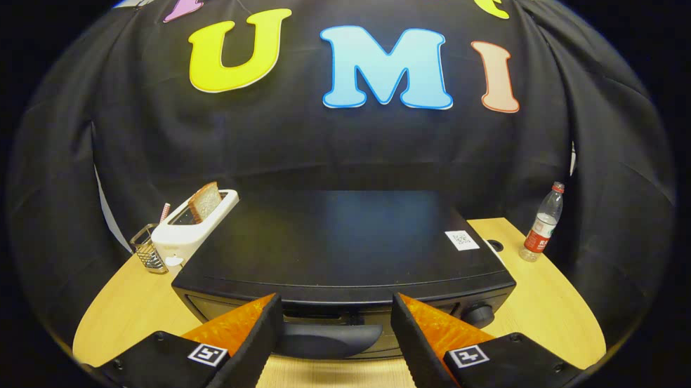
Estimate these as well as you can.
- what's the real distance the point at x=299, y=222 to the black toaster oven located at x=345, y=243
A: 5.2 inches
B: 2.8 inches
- B: 2.8 inches
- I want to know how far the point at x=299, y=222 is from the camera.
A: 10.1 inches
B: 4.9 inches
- A: 10.1 inches
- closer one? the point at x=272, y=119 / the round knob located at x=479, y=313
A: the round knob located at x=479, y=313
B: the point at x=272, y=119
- A: the round knob located at x=479, y=313
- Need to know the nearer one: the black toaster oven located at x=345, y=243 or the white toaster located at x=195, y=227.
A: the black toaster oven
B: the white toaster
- A: the black toaster oven
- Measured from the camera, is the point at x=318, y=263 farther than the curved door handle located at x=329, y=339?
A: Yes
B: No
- A: Yes
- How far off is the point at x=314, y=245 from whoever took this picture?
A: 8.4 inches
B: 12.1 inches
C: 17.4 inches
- A: 8.4 inches
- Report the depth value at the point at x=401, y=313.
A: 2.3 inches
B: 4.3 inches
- B: 4.3 inches
